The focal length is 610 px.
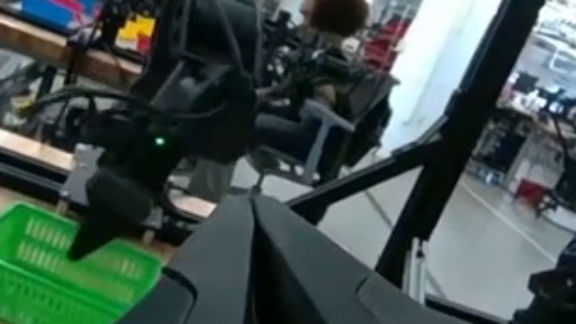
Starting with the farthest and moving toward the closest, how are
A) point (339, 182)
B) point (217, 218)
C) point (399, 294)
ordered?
point (339, 182) → point (217, 218) → point (399, 294)

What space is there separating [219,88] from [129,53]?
1.401 metres

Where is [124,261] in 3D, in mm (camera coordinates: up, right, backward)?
(-98, -163, -591)

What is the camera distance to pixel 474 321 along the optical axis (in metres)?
0.885

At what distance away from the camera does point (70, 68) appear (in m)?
1.704

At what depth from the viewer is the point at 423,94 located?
187.26 inches

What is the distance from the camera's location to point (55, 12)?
6.126 ft

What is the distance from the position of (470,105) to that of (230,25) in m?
0.338

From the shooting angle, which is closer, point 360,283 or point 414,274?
point 360,283

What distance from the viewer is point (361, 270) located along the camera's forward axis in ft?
0.254

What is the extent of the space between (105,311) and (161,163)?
0.136 m

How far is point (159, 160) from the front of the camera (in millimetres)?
539

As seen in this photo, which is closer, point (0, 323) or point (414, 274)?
point (0, 323)

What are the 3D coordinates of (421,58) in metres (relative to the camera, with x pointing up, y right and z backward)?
(0.789, 0.994, -4.739)

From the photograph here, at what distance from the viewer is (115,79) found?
172.5 cm

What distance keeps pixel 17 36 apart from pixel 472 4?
377.7cm

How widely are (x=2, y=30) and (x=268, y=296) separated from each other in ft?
5.924

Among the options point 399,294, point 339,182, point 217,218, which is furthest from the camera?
point 339,182

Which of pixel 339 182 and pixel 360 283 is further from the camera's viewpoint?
pixel 339 182

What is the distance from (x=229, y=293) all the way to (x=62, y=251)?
1.839ft

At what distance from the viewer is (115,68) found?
171.6 cm

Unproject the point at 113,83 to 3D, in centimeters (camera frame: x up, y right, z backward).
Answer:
(23.2, -51.9, -173.1)

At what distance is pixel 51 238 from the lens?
57.8cm
